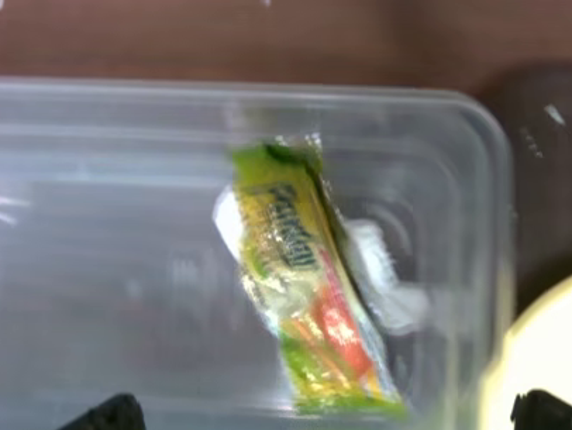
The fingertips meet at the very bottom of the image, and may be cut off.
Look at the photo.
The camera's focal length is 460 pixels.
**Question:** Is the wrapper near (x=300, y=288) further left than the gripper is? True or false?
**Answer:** True

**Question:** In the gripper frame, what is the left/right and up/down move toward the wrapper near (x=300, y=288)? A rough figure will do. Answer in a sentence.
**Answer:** To center the wrapper near (x=300, y=288) on the tool axis, the gripper moves 1cm left and 3cm down.

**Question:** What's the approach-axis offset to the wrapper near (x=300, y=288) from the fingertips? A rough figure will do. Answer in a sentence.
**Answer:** In the gripper's forward direction, the gap from the tips to the wrapper near (x=300, y=288) measures 10cm.

